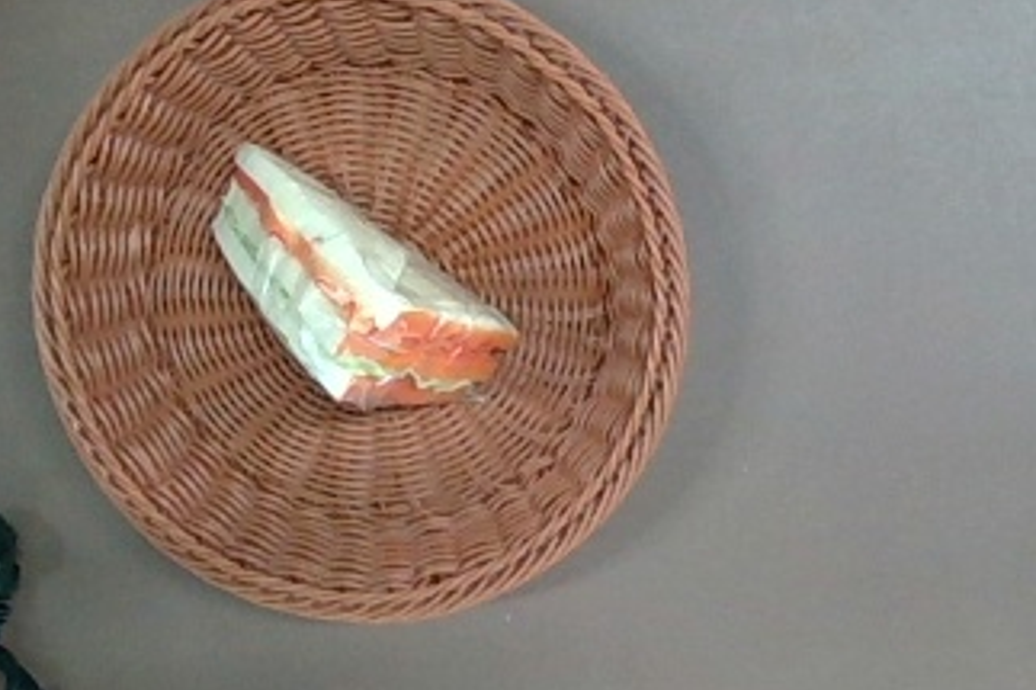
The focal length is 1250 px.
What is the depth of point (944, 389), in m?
0.62
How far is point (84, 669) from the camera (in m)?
0.63
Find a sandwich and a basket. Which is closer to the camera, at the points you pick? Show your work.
Sandwich: pixel (357, 287), depth ≈ 49.0 cm
Basket: pixel (566, 489), depth ≈ 58.0 cm
Comparison: 49.0 < 58.0
Answer: sandwich
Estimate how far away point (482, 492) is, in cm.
60.0
